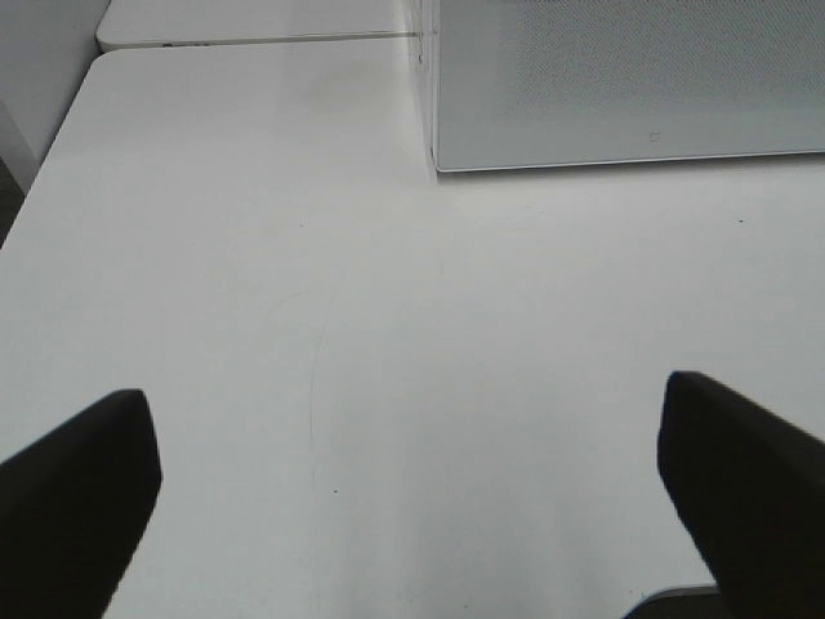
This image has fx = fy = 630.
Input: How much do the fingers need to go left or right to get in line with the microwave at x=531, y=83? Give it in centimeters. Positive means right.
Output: +9.6
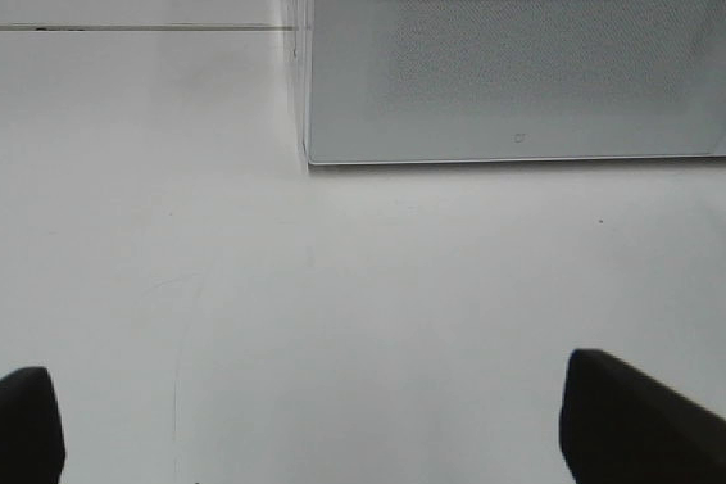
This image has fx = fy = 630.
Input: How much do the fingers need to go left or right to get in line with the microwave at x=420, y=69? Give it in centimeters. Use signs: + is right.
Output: +8.6
